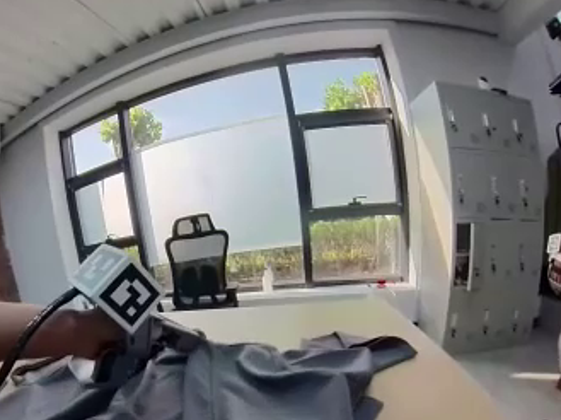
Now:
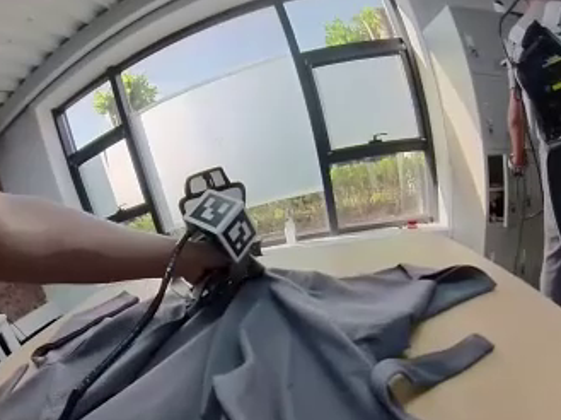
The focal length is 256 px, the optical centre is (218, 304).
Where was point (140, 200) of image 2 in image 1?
[129, 232]
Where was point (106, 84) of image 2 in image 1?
[114, 117]
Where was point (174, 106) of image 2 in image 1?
[174, 149]
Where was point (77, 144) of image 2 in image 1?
[78, 169]
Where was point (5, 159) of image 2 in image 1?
[7, 170]
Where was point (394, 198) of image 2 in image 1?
[370, 256]
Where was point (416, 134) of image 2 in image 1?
[394, 199]
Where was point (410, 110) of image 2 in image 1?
[390, 176]
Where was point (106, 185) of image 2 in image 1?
[99, 213]
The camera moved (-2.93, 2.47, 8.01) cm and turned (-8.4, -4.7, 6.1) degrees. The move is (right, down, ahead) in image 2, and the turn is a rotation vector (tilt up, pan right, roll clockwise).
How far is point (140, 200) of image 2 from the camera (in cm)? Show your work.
Same point in image 1: (129, 232)
Lens distortion: too large to triangulate
Estimated depth ≈ 258.6 cm
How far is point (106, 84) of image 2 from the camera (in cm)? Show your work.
Same point in image 1: (114, 117)
Lens distortion: too large to triangulate
Estimated depth ≈ 207.1 cm
